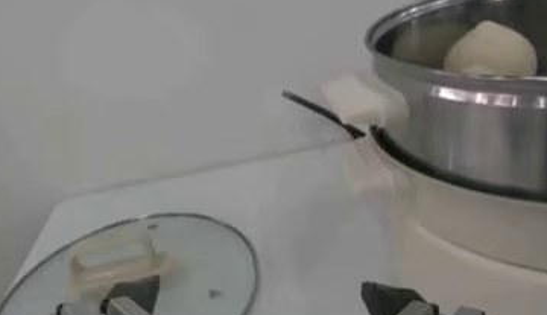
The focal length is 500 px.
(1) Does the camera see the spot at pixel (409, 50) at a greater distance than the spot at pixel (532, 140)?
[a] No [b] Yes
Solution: b
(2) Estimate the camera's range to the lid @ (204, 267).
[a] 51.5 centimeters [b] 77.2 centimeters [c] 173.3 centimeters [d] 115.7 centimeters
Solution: a
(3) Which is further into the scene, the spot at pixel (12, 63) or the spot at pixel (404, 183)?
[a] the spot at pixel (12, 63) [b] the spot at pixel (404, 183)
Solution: a
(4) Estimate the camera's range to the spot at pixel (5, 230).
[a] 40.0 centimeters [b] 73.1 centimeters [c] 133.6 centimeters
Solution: b
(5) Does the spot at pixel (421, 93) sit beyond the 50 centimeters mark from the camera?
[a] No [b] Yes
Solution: a
